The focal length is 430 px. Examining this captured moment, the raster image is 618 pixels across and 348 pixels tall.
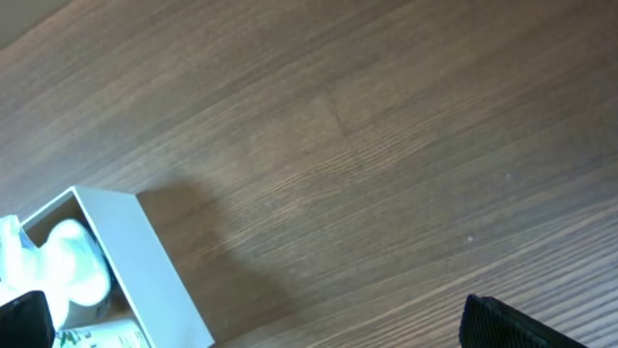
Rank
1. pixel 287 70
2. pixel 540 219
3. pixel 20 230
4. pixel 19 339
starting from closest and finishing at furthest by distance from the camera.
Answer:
pixel 19 339 → pixel 20 230 → pixel 540 219 → pixel 287 70

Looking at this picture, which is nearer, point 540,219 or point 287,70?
point 540,219

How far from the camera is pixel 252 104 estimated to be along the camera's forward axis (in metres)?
0.463

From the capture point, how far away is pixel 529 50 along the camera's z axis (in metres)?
0.424

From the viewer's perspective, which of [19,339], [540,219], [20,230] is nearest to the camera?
[19,339]

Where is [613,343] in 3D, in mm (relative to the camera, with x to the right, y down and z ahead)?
(250, 140, 383)

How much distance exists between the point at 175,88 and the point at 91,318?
25.7cm

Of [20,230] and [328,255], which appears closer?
[20,230]

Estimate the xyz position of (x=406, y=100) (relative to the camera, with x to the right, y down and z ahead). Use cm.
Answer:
(9.7, -7.4, 43.7)

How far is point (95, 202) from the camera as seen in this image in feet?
1.278

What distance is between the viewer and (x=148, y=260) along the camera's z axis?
41.2 centimetres

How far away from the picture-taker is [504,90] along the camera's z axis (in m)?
0.423

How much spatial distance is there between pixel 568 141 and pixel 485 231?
0.110 meters

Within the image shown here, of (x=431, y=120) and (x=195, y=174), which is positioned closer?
(x=431, y=120)

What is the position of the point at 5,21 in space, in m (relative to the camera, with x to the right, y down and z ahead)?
(-0.386, -0.194, 0.499)

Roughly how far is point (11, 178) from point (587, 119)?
2.085 feet

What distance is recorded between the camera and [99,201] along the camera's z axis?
15.52 inches

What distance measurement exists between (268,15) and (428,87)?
0.636ft

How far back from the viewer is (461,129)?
1.393ft

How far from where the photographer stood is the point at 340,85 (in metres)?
0.450

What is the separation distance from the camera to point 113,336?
12.72 inches

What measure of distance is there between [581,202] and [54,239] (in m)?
0.460

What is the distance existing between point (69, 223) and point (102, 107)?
18.3cm
